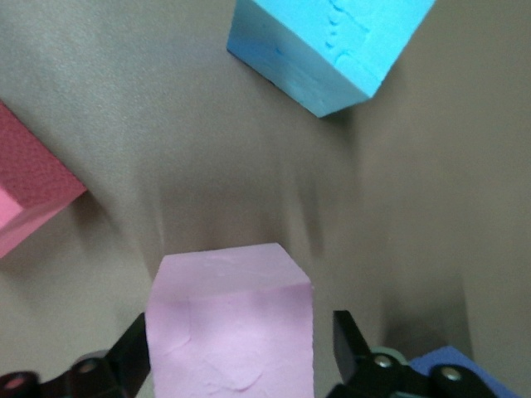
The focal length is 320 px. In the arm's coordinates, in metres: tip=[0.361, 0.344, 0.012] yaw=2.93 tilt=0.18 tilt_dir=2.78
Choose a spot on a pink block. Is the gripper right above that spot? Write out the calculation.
Pink block: at (229, 321)
Going straight down, the gripper lands at: (246, 317)
Gap right in the image ≈ -0.011 m
Gap up in the image ≈ 0.022 m
Image right, in the arm's axes = (cos(yaw), sin(yaw)) = (cos(2.93), sin(2.93)) = (-0.978, 0.210)
Image up, in the arm's axes = (-sin(yaw), cos(yaw)) = (-0.210, -0.978)
Move = gap right × image right + gap up × image up = -0.011 × (-0.978, 0.210) + 0.022 × (-0.210, -0.978) = (0.006, -0.024) m
Goal = tip + move = (0.361, 0.344) + (0.006, -0.024) = (0.367, 0.320) m
Distance to move = √(0.006² + (-0.024)²) = 0.025 m
Lined up (within 0.02 m)? 0.025 ≥ 0.02, so no
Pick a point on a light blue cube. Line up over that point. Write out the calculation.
Light blue cube: at (327, 51)
Going straight down, the gripper lands at: (246, 317)
Gap right in the image ≈ 0.027 m
Gap up in the image ≈ 0.119 m
Image right, in the arm's axes = (cos(yaw), sin(yaw)) = (cos(2.93), sin(2.93)) = (-0.978, 0.210)
Image up, in the arm's axes = (-sin(yaw), cos(yaw)) = (-0.210, -0.978)
Move = gap right × image right + gap up × image up = 0.027 × (-0.978, 0.210) + 0.119 × (-0.210, -0.978) = (-0.051, -0.111) m
Goal = tip + move = (0.361, 0.344) + (-0.051, -0.111) = (0.310, 0.233) m
Distance to move = √((-0.051)² + (-0.111)²) = 0.122 m
Lined up before moving (within 0.02 m)? 0.122 ≥ 0.02, so no
